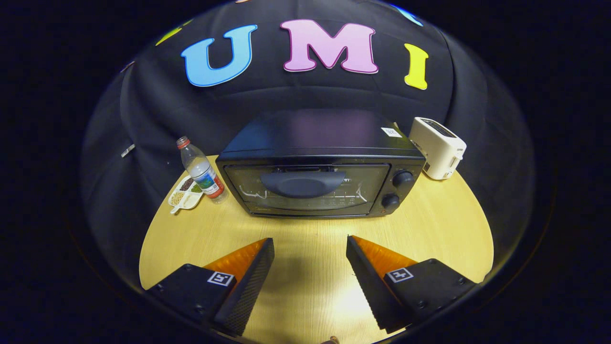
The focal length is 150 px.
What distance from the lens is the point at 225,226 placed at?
0.285 metres

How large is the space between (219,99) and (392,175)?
0.710m

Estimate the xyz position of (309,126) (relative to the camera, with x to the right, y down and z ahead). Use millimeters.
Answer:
(-1, -93, 250)

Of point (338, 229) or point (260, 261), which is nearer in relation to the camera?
point (260, 261)

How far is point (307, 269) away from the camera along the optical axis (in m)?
0.228

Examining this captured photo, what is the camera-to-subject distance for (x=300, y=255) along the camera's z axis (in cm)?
24.8

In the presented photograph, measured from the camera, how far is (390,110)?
0.602 metres

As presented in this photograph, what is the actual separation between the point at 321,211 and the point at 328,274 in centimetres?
14.1

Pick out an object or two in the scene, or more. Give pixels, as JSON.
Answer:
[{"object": "bench", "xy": [444, 224]}]

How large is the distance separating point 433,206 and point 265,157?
45.6 cm

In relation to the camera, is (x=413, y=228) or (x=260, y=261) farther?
(x=413, y=228)

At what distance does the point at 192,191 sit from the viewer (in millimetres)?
365

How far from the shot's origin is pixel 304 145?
0.197 m

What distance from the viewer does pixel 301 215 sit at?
0.284 metres

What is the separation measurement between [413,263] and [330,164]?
15.2 centimetres

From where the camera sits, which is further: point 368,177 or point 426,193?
point 426,193

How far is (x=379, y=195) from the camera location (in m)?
0.228

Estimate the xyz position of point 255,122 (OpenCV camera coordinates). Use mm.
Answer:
(-111, -121, 284)
